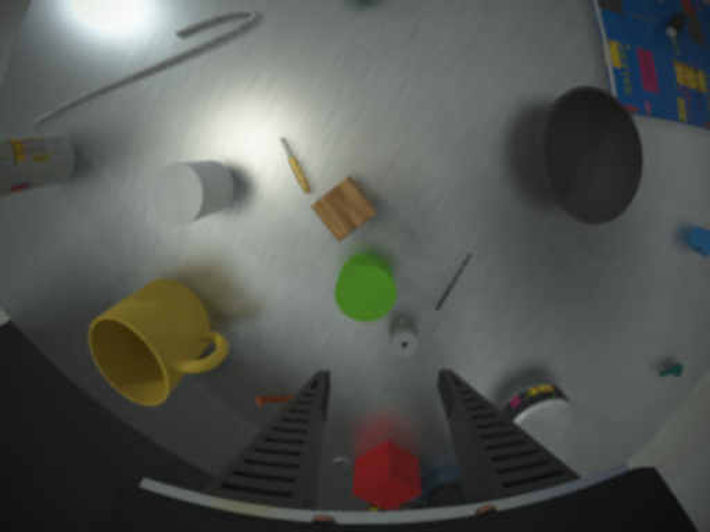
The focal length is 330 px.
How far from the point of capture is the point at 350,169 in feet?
0.788

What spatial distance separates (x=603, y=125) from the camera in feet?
0.651

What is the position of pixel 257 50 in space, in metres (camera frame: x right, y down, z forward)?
(-0.078, -0.172, 0.212)

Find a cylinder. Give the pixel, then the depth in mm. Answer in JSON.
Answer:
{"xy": [365, 287], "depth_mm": 236}

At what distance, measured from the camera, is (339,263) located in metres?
0.265

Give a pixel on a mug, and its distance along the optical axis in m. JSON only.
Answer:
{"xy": [165, 333], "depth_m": 0.226}

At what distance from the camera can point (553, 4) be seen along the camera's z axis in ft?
0.585

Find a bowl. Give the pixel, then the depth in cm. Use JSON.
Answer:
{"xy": [590, 155], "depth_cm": 21.6}

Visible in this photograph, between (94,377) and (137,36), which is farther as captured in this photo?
(94,377)

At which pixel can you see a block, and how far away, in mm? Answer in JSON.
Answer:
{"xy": [344, 208], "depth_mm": 218}

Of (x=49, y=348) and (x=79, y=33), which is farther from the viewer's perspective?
(x=49, y=348)

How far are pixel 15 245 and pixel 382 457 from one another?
1.870 feet

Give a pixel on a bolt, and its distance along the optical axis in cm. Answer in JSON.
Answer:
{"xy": [272, 399], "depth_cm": 30.9}

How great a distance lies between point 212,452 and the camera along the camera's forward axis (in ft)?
1.184

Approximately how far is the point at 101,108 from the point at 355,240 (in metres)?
0.288

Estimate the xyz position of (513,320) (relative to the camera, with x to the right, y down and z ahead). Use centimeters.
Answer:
(14.6, 5.0, 27.3)

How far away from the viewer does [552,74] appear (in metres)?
0.201

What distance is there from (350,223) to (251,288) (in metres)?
0.115

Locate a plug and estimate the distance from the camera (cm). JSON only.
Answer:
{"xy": [296, 166], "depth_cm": 23.5}

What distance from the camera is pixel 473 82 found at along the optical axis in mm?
212

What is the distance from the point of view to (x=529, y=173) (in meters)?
0.231

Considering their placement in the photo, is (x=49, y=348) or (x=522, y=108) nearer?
(x=522, y=108)

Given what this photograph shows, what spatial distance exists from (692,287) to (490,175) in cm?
33.0
